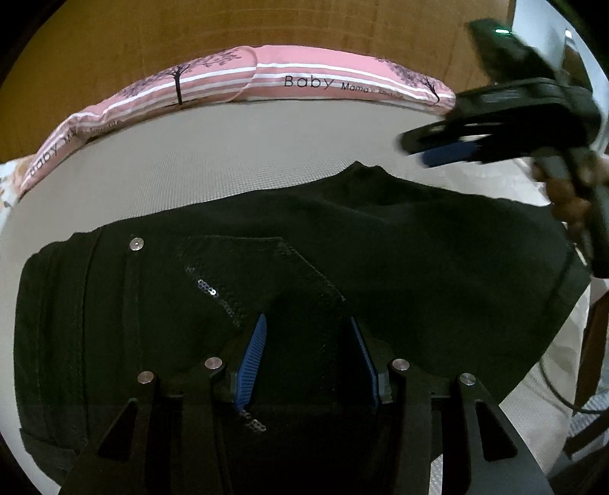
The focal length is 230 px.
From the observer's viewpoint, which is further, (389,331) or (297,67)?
(297,67)

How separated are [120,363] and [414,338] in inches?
6.52

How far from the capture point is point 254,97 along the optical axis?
13.63 inches

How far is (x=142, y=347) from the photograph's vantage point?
95mm

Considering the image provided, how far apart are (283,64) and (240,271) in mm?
398

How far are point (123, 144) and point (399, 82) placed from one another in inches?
22.46

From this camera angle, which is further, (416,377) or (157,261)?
(157,261)

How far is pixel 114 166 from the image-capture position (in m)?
0.223

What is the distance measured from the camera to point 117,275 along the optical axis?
11.1cm

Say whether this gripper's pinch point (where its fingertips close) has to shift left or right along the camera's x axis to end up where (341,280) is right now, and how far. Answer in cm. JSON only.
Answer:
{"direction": "right", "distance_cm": 2.2}

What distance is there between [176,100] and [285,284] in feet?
1.320

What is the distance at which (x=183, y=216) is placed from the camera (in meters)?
0.147

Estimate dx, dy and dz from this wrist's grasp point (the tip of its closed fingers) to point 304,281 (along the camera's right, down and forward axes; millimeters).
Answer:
(0, -21, 4)

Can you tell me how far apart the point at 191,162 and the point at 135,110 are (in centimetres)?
23.6

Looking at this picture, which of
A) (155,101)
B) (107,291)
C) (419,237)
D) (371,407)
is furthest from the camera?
(155,101)

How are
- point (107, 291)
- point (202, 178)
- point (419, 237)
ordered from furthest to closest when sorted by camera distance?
point (202, 178), point (419, 237), point (107, 291)

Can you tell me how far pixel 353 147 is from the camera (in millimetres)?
276

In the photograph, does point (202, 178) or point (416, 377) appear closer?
point (416, 377)

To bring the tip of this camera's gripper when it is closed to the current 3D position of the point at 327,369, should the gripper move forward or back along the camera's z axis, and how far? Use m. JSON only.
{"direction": "back", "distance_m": 0.022}

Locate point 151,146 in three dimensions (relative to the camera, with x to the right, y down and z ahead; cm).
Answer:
(-21.7, -15.7, 25.0)

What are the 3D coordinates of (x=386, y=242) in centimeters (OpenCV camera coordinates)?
(5.6, -1.0, 15.3)

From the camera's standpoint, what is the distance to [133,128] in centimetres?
28.8

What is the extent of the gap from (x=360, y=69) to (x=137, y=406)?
0.562 meters

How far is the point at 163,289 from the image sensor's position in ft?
0.380

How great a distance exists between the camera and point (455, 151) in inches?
6.52

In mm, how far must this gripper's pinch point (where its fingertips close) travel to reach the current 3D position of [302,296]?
14

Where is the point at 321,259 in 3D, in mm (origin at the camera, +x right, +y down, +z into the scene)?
(10, 1, 144)
